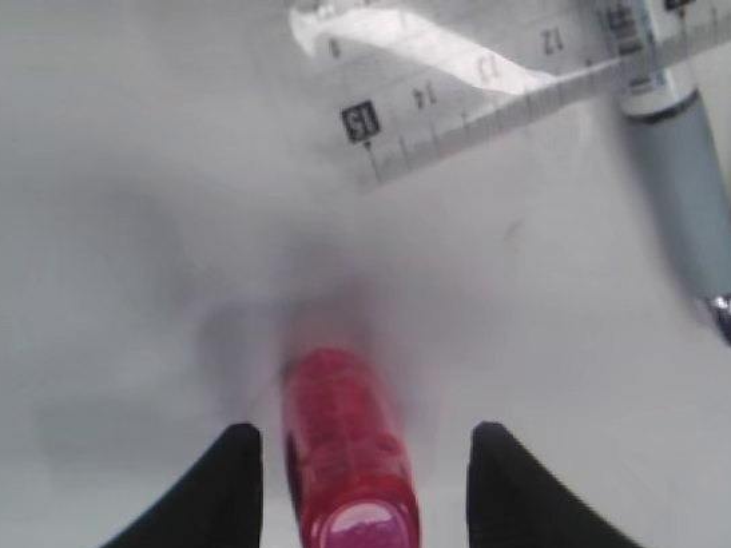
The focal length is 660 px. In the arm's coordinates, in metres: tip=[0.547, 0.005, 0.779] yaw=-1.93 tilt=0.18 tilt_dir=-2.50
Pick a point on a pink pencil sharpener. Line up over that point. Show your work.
Pink pencil sharpener: at (346, 467)
Where the gripper would land: (367, 472)
Error right in the picture ≈ -0.006 m
Error up in the picture ≈ 0.016 m
Picture right, in the arm's axes = (cos(yaw), sin(yaw)) = (cos(-1.93), sin(-1.93)) = (-0.352, -0.936)
Picture up, in the arm's axes = (-sin(yaw), cos(yaw)) = (0.936, -0.352)
Move = error right × picture right + error up × picture up = -0.006 × (-0.352, -0.936) + 0.016 × (0.936, -0.352) = (0.017, 0.000) m
Target = tip + move = (0.547, 0.005) + (0.017, 0.000) = (0.564, 0.005) m
Distance to move = √(0.017² + 0.000²) = 0.017 m
Lined up to begin with (within 0.02 m)? 0.017 < 0.02, so yes
